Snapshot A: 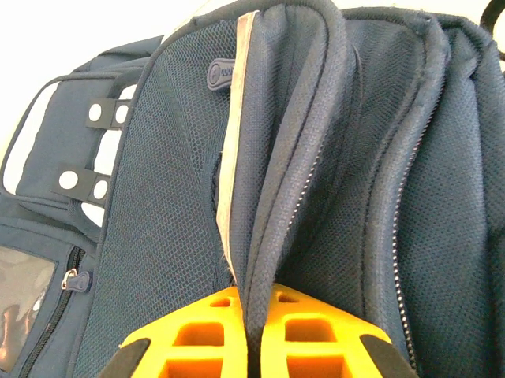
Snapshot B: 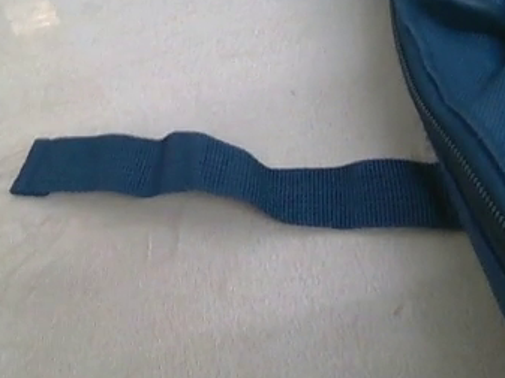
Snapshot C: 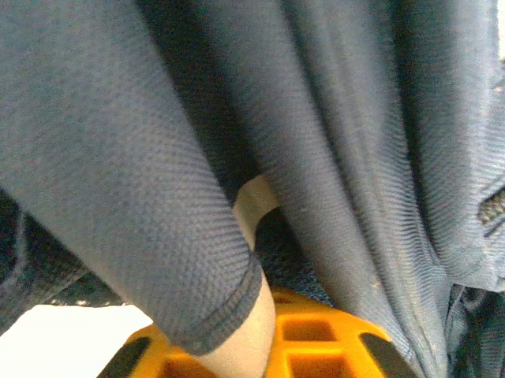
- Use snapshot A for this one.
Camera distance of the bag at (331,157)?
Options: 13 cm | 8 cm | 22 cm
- 8 cm
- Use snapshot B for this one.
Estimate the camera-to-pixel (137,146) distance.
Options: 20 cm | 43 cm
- 20 cm
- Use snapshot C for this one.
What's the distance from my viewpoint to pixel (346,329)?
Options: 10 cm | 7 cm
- 7 cm
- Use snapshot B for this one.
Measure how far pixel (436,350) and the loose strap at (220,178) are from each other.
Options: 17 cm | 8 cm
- 8 cm
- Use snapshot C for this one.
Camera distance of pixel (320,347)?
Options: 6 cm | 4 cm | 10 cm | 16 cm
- 6 cm
